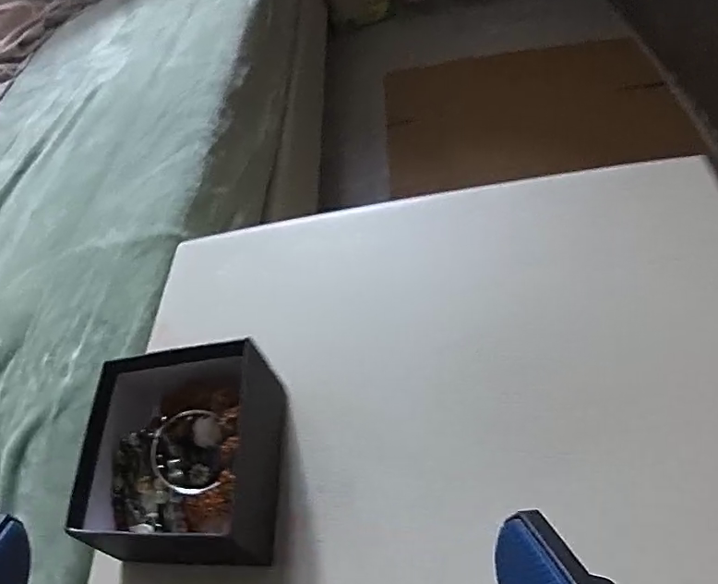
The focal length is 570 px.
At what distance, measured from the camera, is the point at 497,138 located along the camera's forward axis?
1145 mm

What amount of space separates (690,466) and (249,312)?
30.8cm

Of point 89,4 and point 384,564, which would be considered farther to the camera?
point 89,4

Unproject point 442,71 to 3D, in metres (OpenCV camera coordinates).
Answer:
(0.225, -0.556, 1.363)

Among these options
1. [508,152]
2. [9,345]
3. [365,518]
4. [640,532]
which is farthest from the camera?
[508,152]

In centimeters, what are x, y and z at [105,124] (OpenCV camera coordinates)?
(-34.2, -24.3, 71.7)

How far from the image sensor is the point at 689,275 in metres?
0.322

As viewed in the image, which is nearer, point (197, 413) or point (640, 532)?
point (640, 532)

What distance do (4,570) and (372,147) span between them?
48.12 inches

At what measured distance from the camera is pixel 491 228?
1.293 feet

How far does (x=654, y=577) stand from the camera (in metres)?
0.225

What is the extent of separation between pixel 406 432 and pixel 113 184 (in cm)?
45.9

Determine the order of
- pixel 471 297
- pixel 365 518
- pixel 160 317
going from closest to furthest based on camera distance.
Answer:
pixel 365 518
pixel 471 297
pixel 160 317

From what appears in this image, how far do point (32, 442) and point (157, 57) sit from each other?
0.667 m

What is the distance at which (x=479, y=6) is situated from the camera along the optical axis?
5.061 feet

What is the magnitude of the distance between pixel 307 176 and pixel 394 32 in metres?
0.840

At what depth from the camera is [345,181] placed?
3.917 feet

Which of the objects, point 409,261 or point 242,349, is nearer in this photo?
point 242,349

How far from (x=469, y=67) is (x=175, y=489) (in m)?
1.310

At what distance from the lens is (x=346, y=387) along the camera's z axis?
346mm

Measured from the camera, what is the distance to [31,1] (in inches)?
61.96

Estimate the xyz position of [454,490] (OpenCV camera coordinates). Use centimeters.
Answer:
(5.3, 10.3, 28.7)

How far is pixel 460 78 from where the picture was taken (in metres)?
1.322
